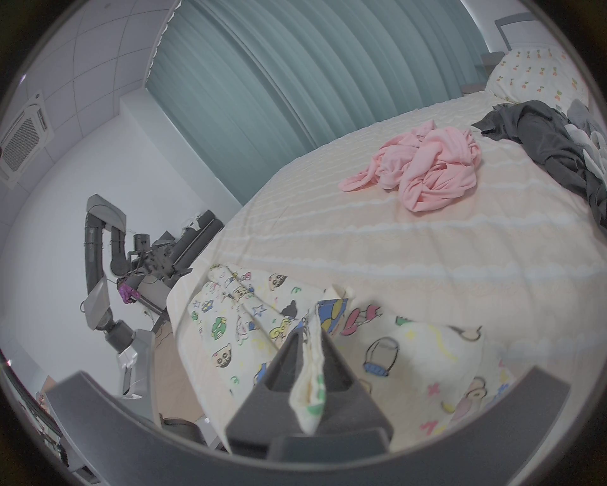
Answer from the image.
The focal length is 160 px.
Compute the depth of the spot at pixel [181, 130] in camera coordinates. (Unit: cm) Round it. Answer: That's 172 centimeters.
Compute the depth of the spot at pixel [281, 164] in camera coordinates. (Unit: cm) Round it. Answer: That's 169 centimeters.
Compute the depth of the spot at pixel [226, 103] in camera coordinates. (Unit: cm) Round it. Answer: That's 130 centimeters.
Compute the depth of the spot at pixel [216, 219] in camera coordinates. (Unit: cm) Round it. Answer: That's 224 centimeters.
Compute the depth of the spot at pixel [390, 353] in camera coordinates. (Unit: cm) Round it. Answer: That's 12 centimeters.
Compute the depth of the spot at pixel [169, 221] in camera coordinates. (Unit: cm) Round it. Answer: That's 185 centimeters.
